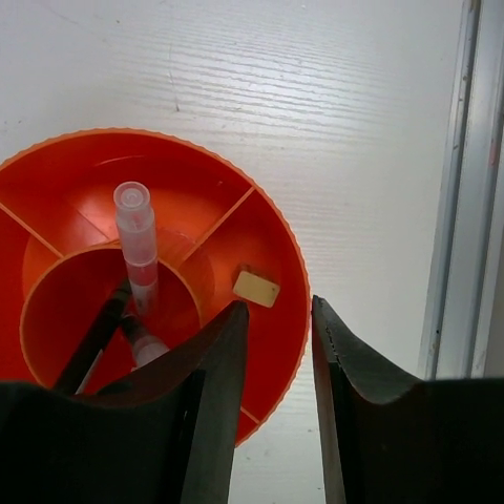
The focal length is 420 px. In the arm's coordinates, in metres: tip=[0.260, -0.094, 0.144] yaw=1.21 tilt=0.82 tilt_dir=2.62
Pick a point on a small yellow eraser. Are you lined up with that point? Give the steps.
Small yellow eraser: at (251, 288)
Spot straight below the gripper: (263, 283)
Gap right in the picture ≈ -0.006 m
Gap up in the picture ≈ -0.003 m
Picture right, in the arm's axes = (cos(yaw), sin(yaw)) = (cos(1.21), sin(1.21)) = (0.353, 0.936)
Picture up, in the arm's axes = (-sin(yaw), cos(yaw)) = (-0.936, 0.353)
Move = gap right × picture right + gap up × picture up = -0.006 × (0.353, 0.936) + (-0.003) × (-0.936, 0.353) = (0.001, -0.007) m
New position = tip + move = (0.260, -0.094) + (0.001, -0.007) = (0.261, -0.101) m
Distance to move = √(0.001² + (-0.007)²) = 0.007 m
Lined up (within 0.02 m)? 0.007 < 0.02, so yes
